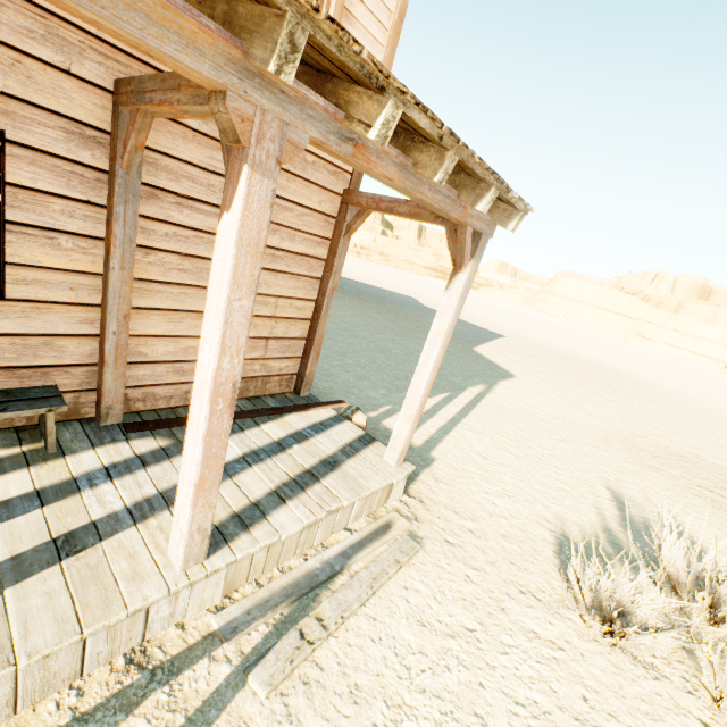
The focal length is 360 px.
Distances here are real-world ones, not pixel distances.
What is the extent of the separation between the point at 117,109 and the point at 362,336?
31.0 ft

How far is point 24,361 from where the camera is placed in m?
2.91

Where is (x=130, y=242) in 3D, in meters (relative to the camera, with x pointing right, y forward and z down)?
(-1.90, 2.96, -0.98)

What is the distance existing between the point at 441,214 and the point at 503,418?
6.29 meters

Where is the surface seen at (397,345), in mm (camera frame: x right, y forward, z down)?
(1110, 12039, -583)

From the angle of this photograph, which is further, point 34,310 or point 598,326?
point 598,326

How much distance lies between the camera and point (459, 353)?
13.8 meters

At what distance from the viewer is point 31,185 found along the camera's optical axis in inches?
100

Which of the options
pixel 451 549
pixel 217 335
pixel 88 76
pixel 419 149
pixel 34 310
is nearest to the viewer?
pixel 217 335

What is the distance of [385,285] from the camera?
3541 cm

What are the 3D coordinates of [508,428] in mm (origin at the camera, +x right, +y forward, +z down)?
(3055, 7668, 1378)

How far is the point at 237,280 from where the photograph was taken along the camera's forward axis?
5.91ft

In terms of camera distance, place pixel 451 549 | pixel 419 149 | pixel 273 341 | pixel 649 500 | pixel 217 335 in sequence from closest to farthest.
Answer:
pixel 217 335 → pixel 419 149 → pixel 451 549 → pixel 273 341 → pixel 649 500

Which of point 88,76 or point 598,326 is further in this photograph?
point 598,326

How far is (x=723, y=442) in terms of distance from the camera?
12.5 metres

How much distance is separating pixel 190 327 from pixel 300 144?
260 centimetres

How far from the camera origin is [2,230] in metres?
2.62

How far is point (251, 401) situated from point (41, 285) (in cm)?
239

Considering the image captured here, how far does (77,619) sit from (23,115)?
3.09 meters

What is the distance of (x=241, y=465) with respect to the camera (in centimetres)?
341

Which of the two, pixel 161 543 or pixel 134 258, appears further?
pixel 134 258

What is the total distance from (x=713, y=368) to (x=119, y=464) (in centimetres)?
9228

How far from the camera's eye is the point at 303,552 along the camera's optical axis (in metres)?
3.22
